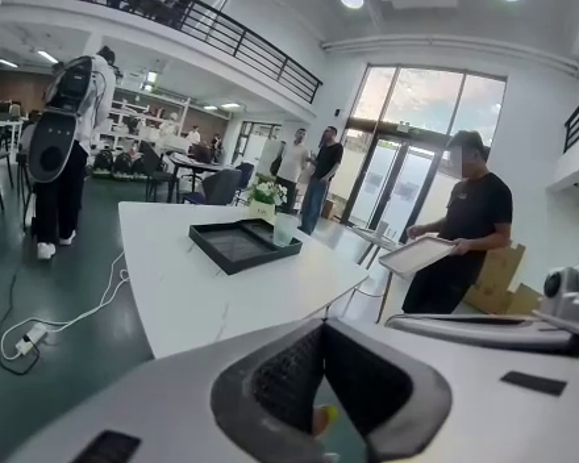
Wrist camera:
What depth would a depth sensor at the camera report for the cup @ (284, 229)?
62 centimetres
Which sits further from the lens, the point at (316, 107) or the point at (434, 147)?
the point at (316, 107)
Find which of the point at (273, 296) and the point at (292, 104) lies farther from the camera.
the point at (292, 104)
